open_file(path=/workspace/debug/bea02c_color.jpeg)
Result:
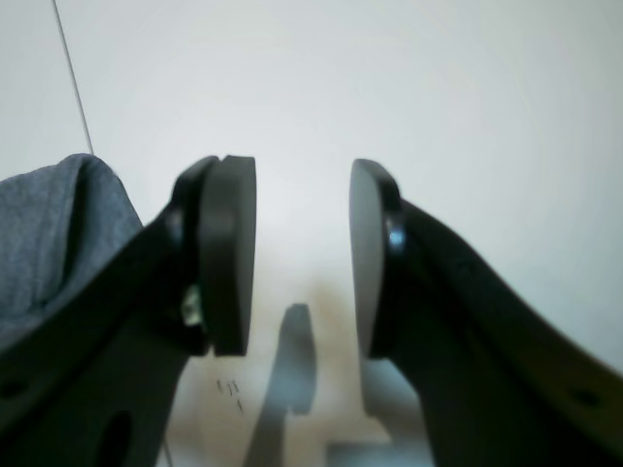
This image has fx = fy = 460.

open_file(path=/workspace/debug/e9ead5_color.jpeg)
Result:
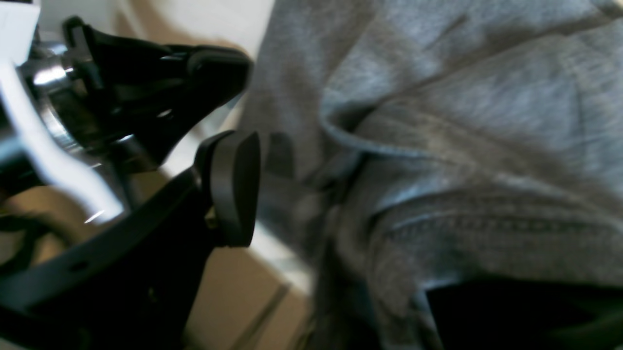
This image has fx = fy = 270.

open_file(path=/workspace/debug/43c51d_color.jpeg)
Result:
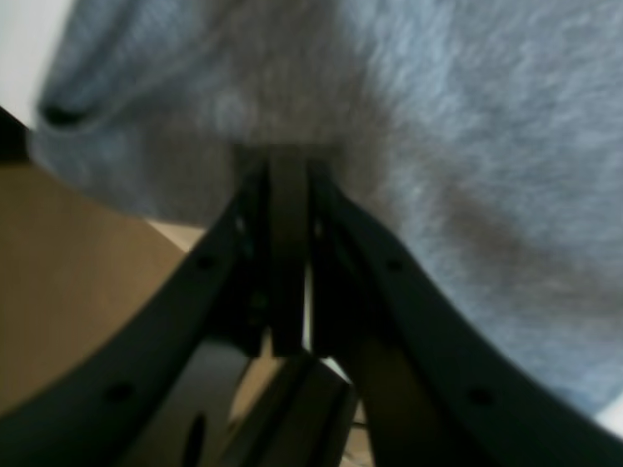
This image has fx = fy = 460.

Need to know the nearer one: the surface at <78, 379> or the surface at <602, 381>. Comparing the surface at <78, 379> and the surface at <602, 381>, the smaller distance from the camera belongs to the surface at <78, 379>.
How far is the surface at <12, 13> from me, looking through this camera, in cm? Seen from the camera, the surface at <12, 13> lies at a depth of 20 cm.
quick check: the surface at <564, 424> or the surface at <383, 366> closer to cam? When the surface at <564, 424> and the surface at <383, 366> are compared by distance to the camera, the closer is the surface at <564, 424>.
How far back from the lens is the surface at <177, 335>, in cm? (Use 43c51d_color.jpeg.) The z-distance from the camera to the surface at <177, 335> is 7 cm.
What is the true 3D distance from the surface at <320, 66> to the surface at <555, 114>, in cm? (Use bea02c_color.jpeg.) The distance from the surface at <320, 66> to the surface at <555, 114> is 13 cm.
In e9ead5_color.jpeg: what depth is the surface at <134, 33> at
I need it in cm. In camera coordinates, the surface at <134, 33> has a depth of 25 cm.
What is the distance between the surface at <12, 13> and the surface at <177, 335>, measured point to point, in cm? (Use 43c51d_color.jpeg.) Measured point to point, the surface at <12, 13> and the surface at <177, 335> are 21 cm apart.
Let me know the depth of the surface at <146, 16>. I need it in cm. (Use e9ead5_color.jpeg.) The depth at the surface at <146, 16> is 24 cm.
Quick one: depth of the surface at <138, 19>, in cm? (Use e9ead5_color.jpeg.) The distance from the camera to the surface at <138, 19> is 24 cm.
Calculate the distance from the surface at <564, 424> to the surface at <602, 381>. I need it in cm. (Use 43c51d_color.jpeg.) As the crow flies, the surface at <564, 424> to the surface at <602, 381> is 12 cm.
